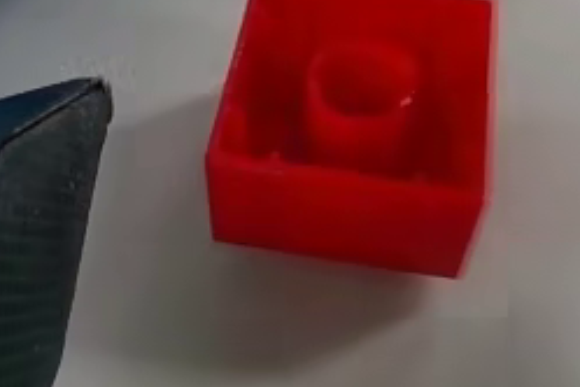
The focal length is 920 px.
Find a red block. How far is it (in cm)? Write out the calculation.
Location: (355, 108)
Opposite edges: (220, 103), (488, 140)
Size in the image = √((488 − 220)² + (140 − 103)²) = 271 px
True size ≈ 3.0 cm
Depth = focal length × true size / size in the image = 920 × 3.0 / 271 = 10.2 cm
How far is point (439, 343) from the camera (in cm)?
11.2
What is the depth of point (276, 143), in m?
0.110
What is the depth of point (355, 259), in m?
0.112
